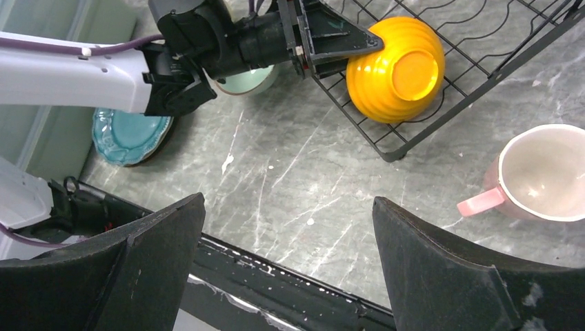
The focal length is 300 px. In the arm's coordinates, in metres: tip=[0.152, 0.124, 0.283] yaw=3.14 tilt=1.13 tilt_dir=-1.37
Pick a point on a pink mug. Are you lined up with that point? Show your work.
Pink mug: at (534, 175)
Going straight down, the gripper lands at: (374, 220)
Error right in the image ≈ 0.182 m
Error up in the image ≈ 0.046 m
Image right, in the arm's axes = (cos(yaw), sin(yaw)) = (cos(3.14), sin(3.14)) = (-1.000, 0.002)
Image up, in the arm's axes = (-sin(yaw), cos(yaw)) = (-0.002, -1.000)
Move = error right × image right + error up × image up = 0.182 × (-1.000, 0.002) + 0.046 × (-0.002, -1.000) = (-0.182, -0.046) m
New position = tip + move = (0.152, 0.124) + (-0.182, -0.046) = (-0.030, 0.078) m
Length of the move = √((-0.182)² + (-0.046)²) = 0.188 m
Lined up (within 0.02 m)? 0.188 ≥ 0.02, so no
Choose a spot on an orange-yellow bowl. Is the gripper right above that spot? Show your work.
Orange-yellow bowl: at (394, 75)
Going straight down, the gripper lands at: (374, 220)
Error right in the image ≈ 0.045 m
Error up in the image ≈ 0.151 m
Image right, in the arm's axes = (cos(yaw), sin(yaw)) = (cos(3.14), sin(3.14)) = (-1.000, 0.002)
Image up, in the arm's axes = (-sin(yaw), cos(yaw)) = (-0.002, -1.000)
Move = error right × image right + error up × image up = 0.045 × (-1.000, 0.002) + 0.151 × (-0.002, -1.000) = (-0.045, -0.151) m
New position = tip + move = (0.152, 0.124) + (-0.045, -0.151) = (0.107, -0.027) m
Length of the move = √((-0.045)² + (-0.151)²) = 0.158 m
Lined up (within 0.02 m)? 0.158 ≥ 0.02, so no
